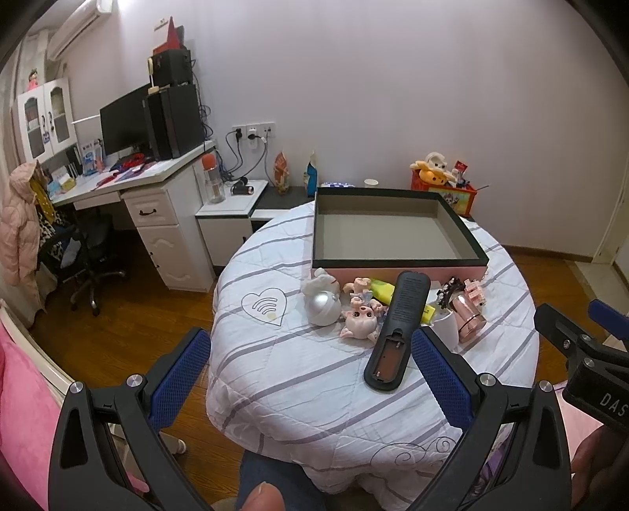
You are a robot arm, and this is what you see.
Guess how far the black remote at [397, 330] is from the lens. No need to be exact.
approx. 0.26 metres
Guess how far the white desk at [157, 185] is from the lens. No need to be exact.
approx. 0.87 metres
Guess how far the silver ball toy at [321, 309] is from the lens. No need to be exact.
approx. 0.29 metres
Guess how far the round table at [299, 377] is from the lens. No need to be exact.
approx. 0.25 metres
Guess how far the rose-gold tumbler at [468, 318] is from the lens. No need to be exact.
approx. 0.26 metres
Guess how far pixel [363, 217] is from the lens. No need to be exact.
approx. 0.50 metres
